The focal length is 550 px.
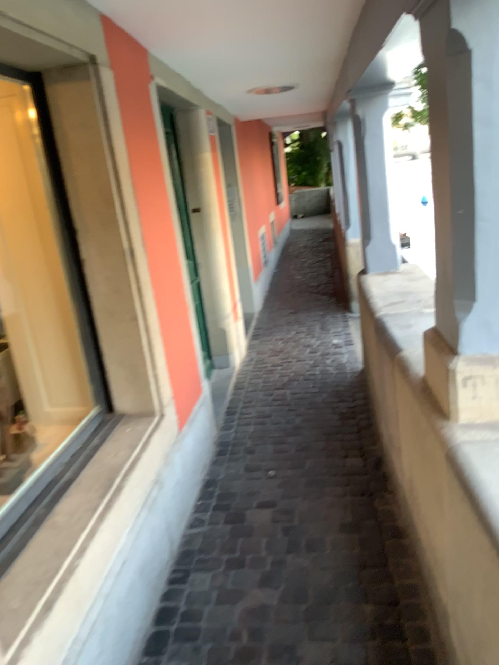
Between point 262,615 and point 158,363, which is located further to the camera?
point 158,363

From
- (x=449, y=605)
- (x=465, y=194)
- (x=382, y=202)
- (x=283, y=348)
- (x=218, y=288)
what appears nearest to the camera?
(x=465, y=194)

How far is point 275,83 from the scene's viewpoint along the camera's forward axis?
12.6 feet

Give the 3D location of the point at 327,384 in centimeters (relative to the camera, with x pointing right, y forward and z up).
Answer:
(54, 385, -38)

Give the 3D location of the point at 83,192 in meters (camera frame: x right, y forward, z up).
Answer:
(-0.63, 2.07, 0.52)

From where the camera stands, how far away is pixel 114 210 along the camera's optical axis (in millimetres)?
2098

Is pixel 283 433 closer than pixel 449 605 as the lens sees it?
No

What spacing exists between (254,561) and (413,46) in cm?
199

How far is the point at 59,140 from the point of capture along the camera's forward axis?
6.66 feet

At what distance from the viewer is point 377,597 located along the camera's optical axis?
1892 millimetres

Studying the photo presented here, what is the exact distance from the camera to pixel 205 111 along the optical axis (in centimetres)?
426

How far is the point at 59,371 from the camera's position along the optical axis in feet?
7.93

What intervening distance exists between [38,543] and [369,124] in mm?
2919

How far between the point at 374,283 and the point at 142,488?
1921mm

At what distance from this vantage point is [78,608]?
4.88ft

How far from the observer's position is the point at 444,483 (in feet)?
4.66

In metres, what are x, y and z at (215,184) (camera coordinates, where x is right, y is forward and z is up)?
(-0.27, 4.34, 1.15)

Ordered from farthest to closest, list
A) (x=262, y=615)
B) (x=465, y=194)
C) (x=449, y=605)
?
(x=262, y=615) > (x=449, y=605) > (x=465, y=194)

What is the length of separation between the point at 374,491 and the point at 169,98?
265cm

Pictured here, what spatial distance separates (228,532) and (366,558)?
0.59 m

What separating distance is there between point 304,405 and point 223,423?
54 centimetres

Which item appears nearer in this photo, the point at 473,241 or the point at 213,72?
the point at 473,241

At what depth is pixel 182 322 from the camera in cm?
280
